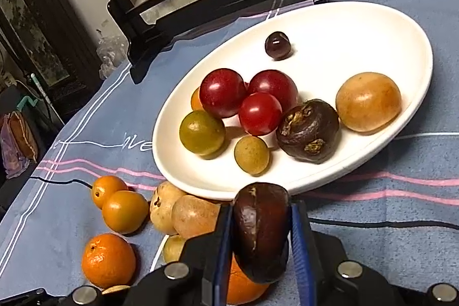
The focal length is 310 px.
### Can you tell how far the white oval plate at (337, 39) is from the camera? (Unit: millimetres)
about 308 millimetres

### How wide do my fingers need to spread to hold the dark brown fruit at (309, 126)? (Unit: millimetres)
about 43 millimetres

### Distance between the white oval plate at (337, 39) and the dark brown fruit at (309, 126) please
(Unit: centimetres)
about 14.6 centimetres

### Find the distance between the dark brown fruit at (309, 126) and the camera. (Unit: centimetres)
about 20.4 centimetres

